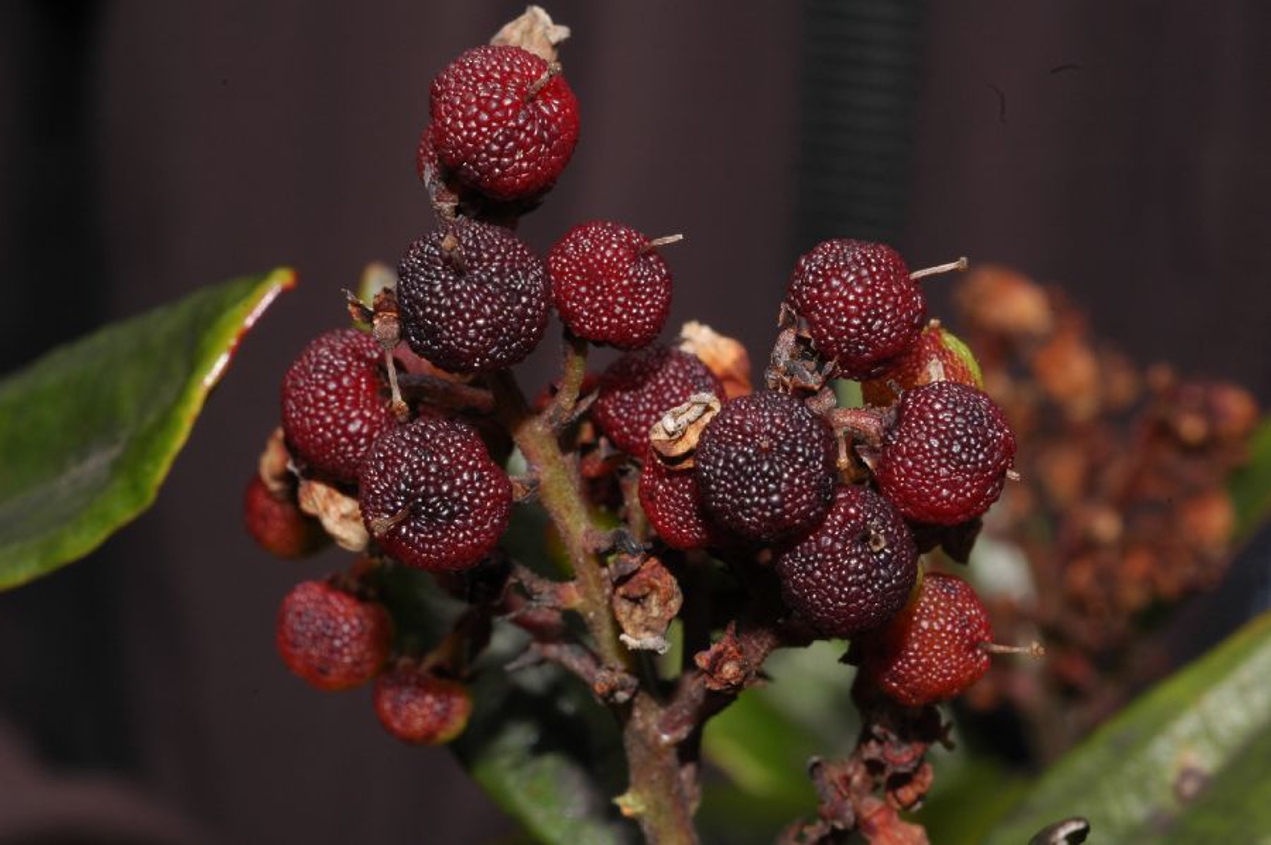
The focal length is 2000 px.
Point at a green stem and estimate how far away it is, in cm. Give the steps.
Pixel: (562, 513)
Edges: (506, 372), (624, 666)
Size in the image = √((624 - 506)² + (666 - 372)²) = 317 px
Real size ≈ 1.9 cm
Distance = focal length × real size / size in the image = 2000 × 1.9 / 317 = 12.0 cm
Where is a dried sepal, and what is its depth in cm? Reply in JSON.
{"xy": [719, 356], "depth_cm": 13.0}
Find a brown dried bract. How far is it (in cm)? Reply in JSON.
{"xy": [647, 605], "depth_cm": 11.6}
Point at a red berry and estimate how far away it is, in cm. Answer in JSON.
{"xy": [503, 122], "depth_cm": 11.4}
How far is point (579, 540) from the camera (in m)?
0.120
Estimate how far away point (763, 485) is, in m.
0.106
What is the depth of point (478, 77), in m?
0.115
